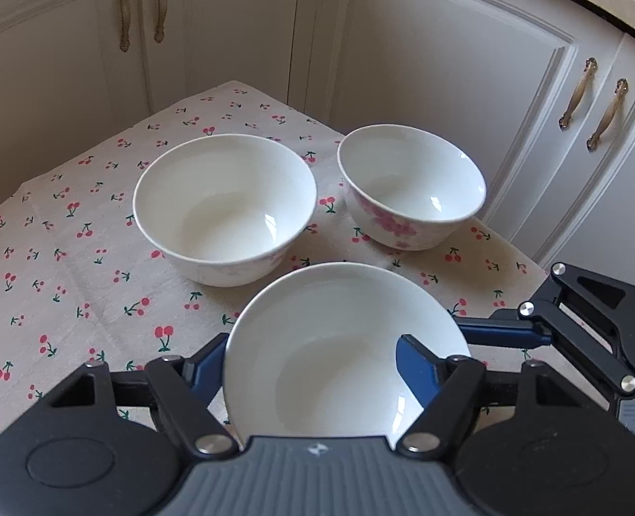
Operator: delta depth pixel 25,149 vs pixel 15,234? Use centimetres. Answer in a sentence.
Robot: Pixel 25,149 sits 17.7 cm further back.
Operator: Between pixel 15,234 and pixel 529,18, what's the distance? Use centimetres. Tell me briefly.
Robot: Best guess: 71.9 cm.
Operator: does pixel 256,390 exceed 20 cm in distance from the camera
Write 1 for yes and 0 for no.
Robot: 0
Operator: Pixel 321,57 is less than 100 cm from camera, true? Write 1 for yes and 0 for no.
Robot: 1
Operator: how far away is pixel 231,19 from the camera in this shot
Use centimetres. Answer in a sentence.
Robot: It's roughly 55.9 cm from the lens.
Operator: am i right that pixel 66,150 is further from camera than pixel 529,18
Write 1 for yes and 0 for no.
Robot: 1
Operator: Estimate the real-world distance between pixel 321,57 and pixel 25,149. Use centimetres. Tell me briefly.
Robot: Just about 63.8 cm.
